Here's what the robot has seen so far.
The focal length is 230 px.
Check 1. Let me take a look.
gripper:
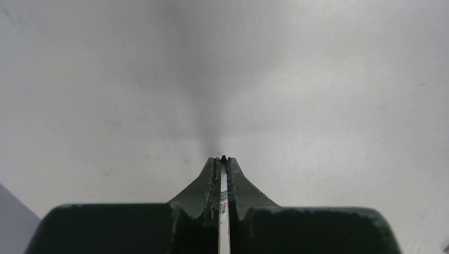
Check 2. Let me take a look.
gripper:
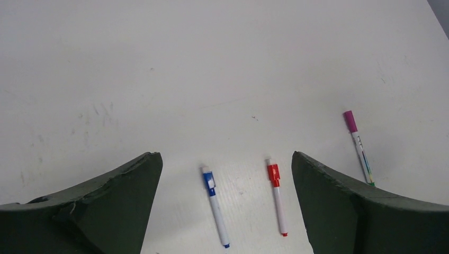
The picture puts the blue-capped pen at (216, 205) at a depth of 12.3 inches.
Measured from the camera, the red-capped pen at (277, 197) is 13.5 inches away.
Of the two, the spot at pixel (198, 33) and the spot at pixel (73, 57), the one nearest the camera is the spot at pixel (73, 57).
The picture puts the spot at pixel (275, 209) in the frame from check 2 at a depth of 13.4 inches.
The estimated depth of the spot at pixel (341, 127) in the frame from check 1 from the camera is 7.0 inches.
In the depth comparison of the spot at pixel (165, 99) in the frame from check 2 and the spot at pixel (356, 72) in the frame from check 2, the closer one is the spot at pixel (165, 99) in the frame from check 2.
